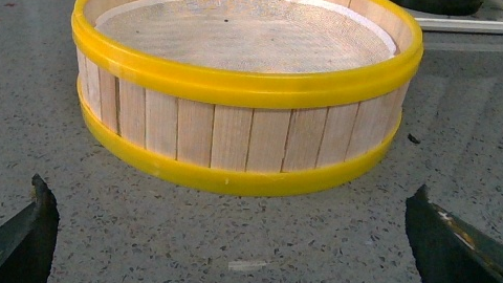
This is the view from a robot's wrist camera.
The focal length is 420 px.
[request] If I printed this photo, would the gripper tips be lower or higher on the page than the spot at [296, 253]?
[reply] higher
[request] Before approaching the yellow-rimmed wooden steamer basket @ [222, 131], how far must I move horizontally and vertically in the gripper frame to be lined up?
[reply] right 0.6 centimetres, down 3.1 centimetres
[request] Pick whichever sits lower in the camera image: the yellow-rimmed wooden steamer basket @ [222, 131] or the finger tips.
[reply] the finger tips
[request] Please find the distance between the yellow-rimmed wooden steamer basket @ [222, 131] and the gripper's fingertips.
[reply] 9.5 centimetres
